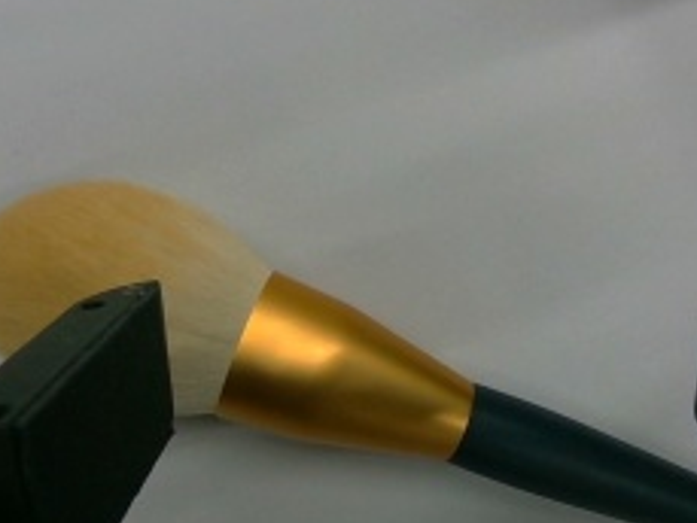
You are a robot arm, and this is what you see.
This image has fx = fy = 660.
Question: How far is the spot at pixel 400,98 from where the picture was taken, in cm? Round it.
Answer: Looks like 16 cm.

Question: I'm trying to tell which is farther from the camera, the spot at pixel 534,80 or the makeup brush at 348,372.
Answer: The spot at pixel 534,80 is further.

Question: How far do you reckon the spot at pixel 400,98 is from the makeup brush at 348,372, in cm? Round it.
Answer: Straight line: 7 cm.

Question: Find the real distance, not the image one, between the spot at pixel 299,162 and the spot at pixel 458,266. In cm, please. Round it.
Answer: roughly 4 cm

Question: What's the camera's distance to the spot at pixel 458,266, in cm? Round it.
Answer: 15 cm.

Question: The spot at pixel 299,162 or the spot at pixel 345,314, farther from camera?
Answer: That's the spot at pixel 299,162.

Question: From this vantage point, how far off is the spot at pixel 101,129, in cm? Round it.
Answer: Approximately 15 cm.

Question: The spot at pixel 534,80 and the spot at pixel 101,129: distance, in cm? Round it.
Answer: Estimated: 10 cm.

